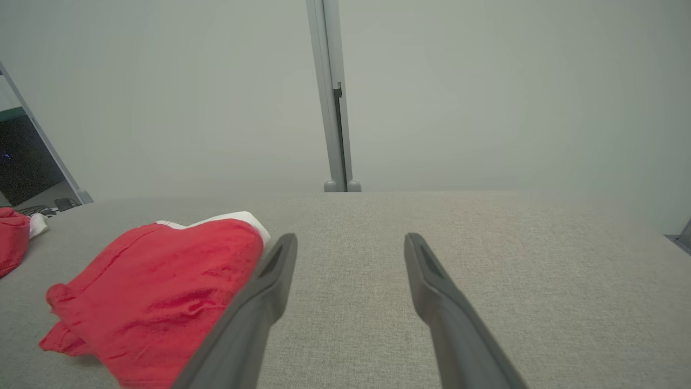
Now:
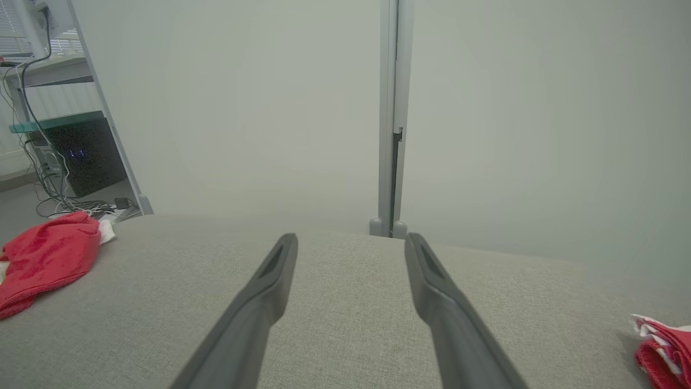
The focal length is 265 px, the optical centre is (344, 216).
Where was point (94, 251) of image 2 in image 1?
[24, 243]
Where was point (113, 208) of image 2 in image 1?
[55, 211]
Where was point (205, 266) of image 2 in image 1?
hidden
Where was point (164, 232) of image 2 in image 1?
[100, 216]
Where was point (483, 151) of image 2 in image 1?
[422, 98]
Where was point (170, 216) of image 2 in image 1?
[106, 201]
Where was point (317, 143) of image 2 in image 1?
[257, 108]
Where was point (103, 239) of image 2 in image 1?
[34, 231]
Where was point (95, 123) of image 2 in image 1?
[18, 123]
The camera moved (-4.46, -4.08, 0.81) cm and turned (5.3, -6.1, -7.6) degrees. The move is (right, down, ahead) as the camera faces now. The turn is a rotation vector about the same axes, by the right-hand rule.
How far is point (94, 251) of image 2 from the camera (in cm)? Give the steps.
In image 1: (24, 243)
Lens distortion: too large to triangulate
Estimated depth ≈ 42.6 cm
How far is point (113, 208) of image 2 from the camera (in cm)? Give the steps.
In image 1: (55, 211)
Lens distortion: too large to triangulate
Estimated depth ≈ 152.4 cm
